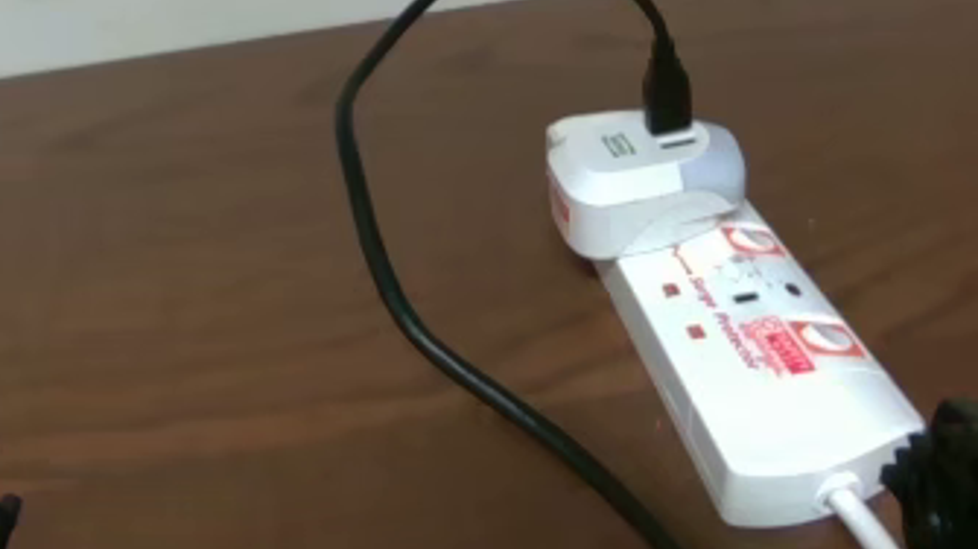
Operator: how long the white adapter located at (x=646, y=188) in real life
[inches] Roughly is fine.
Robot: Measured end to end, the white adapter located at (x=646, y=188) is approximately 3 in.
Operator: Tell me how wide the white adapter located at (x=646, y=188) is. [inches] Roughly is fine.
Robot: The white adapter located at (x=646, y=188) is roughly 2 in across.
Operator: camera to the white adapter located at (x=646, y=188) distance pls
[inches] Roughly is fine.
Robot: Looking through the camera, the white adapter located at (x=646, y=188) is about 13 in away.
